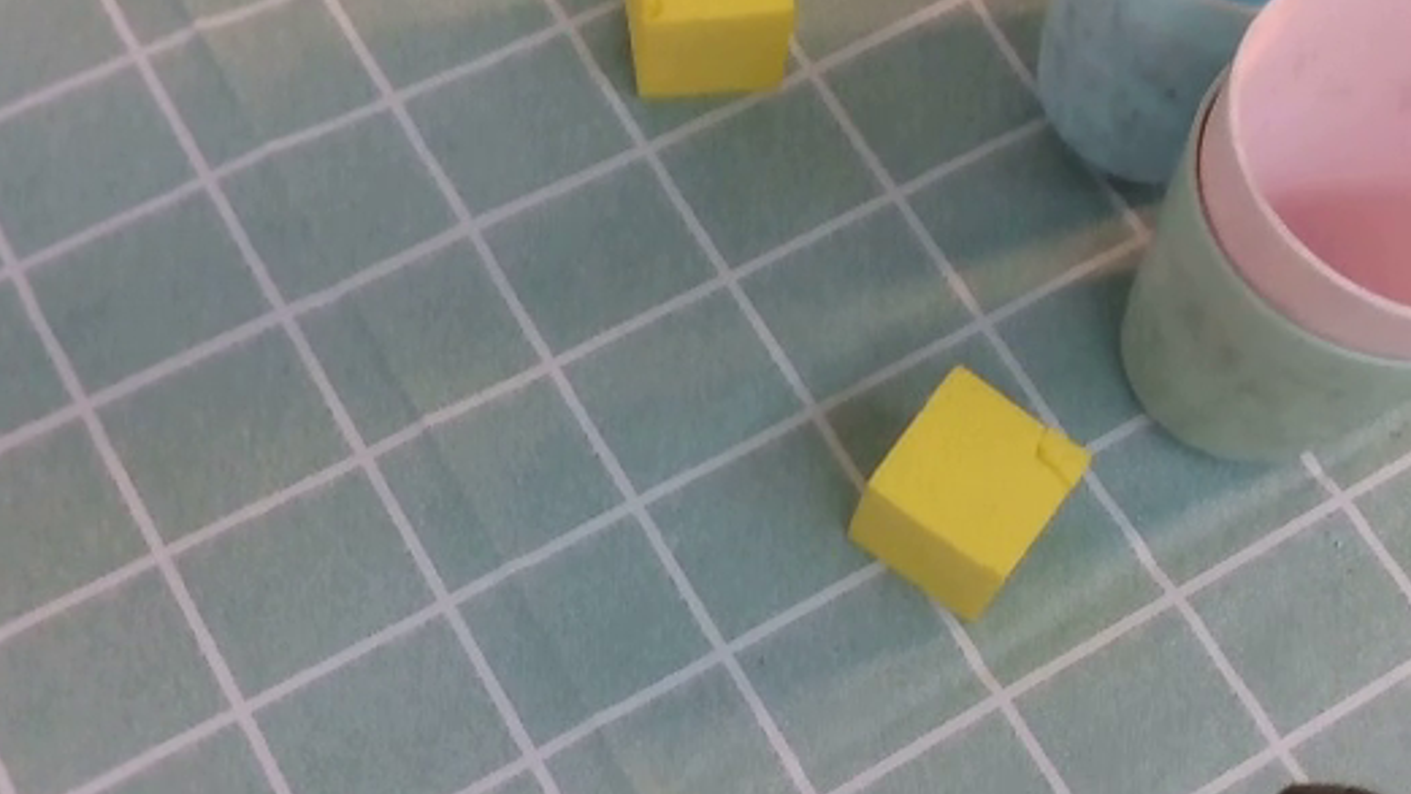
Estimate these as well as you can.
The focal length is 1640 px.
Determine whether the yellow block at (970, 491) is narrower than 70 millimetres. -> yes
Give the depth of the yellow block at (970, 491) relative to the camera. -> Depth: 340 millimetres.
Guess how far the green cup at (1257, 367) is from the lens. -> It's 325 millimetres away.
